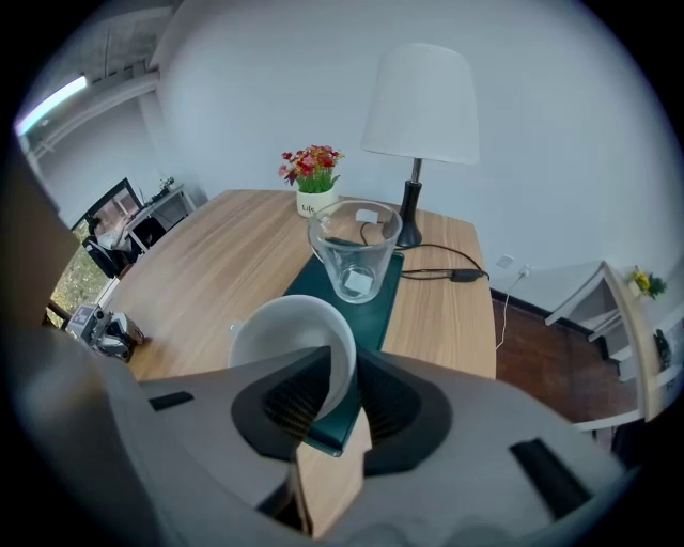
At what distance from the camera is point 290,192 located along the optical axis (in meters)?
0.615

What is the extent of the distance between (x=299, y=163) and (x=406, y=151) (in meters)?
0.264

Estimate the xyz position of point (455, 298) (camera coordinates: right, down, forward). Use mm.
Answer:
(205, 51, 256)

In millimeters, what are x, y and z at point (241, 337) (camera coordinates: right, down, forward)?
(-79, 51, 107)

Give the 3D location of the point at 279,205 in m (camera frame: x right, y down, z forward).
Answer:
(-0.232, -0.238, 0.541)

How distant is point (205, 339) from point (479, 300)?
1.693ft

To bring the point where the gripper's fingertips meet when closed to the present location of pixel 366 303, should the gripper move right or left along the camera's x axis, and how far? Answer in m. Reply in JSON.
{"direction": "right", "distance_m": 0.034}

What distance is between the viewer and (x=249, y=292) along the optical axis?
11.74 inches

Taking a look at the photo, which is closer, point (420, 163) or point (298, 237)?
point (420, 163)

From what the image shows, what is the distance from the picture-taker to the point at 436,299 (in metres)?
0.259

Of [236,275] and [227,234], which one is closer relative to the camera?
[236,275]

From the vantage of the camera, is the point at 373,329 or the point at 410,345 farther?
the point at 410,345

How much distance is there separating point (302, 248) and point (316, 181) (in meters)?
0.177

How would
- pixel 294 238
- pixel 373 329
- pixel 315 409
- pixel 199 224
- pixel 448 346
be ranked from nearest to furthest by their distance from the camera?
pixel 315 409
pixel 373 329
pixel 448 346
pixel 294 238
pixel 199 224

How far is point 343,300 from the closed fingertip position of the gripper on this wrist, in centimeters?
8.4

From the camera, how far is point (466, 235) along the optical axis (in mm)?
369

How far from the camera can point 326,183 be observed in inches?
15.35

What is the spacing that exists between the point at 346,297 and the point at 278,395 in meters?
0.130

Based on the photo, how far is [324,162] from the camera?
33.6 cm

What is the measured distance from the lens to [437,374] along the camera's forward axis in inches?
2.56

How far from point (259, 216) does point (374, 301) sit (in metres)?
0.506

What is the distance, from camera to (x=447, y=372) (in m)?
0.066

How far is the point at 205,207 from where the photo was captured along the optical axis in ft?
2.119

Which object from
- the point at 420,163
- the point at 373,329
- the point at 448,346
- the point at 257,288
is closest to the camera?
the point at 373,329

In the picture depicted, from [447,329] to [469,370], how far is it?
7.1 cm

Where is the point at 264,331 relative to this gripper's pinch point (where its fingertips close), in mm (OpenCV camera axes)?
(-55, -5, 9)

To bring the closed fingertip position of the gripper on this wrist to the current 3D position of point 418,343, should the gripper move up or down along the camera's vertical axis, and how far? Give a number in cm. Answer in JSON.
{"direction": "down", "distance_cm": 5.5}
